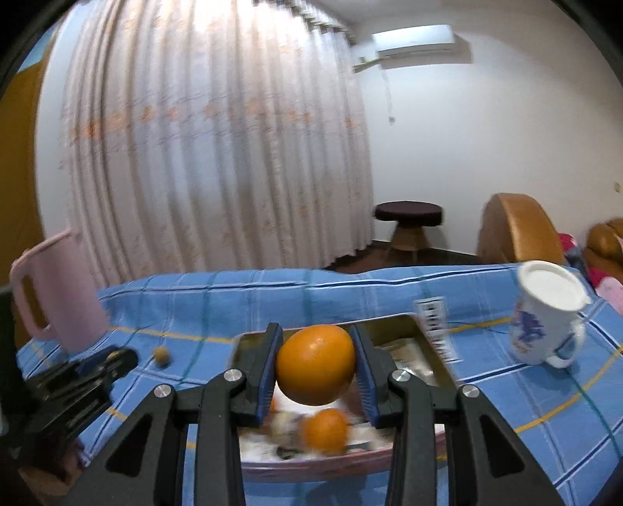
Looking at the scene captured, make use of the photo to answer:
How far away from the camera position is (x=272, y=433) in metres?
0.153

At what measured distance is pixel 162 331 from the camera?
12.51 inches

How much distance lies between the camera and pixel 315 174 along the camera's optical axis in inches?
68.05

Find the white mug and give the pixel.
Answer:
[545, 311]

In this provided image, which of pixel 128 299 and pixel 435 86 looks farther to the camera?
pixel 435 86

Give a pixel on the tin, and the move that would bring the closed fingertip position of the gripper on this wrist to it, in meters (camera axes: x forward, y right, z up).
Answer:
(363, 464), offset (-0.009, 0.033, -0.098)

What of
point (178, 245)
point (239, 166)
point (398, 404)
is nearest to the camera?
point (398, 404)

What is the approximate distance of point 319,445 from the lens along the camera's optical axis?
0.144 metres

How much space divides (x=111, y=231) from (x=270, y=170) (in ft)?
3.134

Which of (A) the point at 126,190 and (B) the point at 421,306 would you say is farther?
(A) the point at 126,190

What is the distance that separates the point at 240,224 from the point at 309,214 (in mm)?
586

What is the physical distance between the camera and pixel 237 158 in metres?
1.186

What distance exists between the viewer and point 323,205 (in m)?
1.859

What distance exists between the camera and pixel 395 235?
6.472ft

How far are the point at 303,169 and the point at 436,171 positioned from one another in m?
1.337

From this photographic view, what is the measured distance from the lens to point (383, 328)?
0.257 metres

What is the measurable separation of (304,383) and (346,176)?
2101mm

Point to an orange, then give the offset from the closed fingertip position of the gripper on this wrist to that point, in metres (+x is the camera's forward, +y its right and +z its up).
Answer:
(316, 364), offset (-0.039, 0.000, -0.002)

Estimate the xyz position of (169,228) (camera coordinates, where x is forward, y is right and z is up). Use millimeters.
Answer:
(933, -657, 181)

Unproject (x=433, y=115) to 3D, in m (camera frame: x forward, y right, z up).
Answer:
(1.723, 1.134, 1.453)
